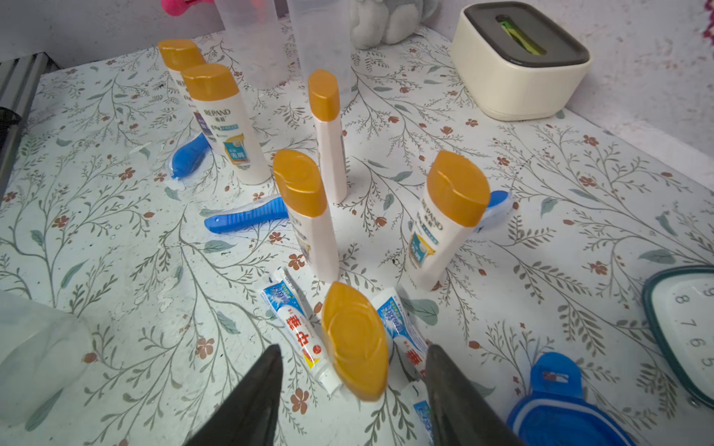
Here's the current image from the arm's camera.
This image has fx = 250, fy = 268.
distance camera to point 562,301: 21cm
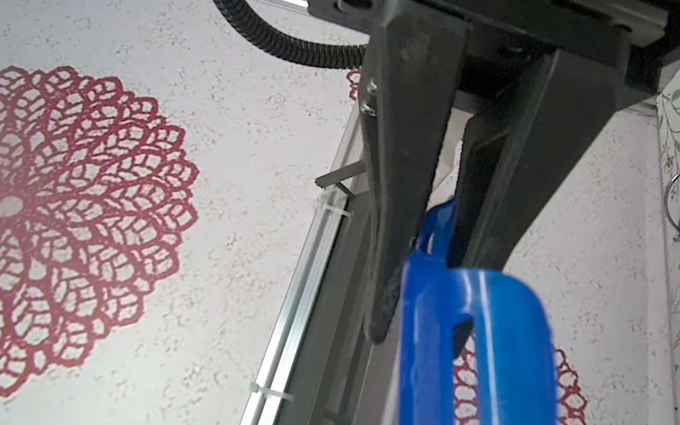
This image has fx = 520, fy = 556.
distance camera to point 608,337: 56cm
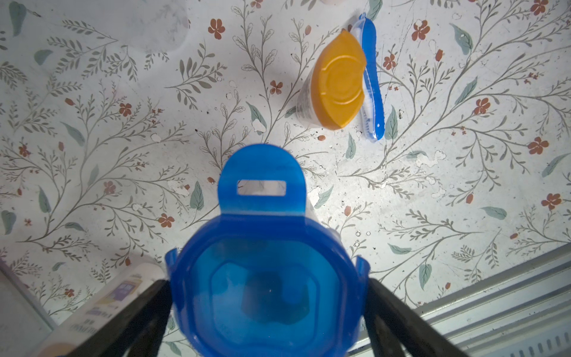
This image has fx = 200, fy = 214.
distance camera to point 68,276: 27cm
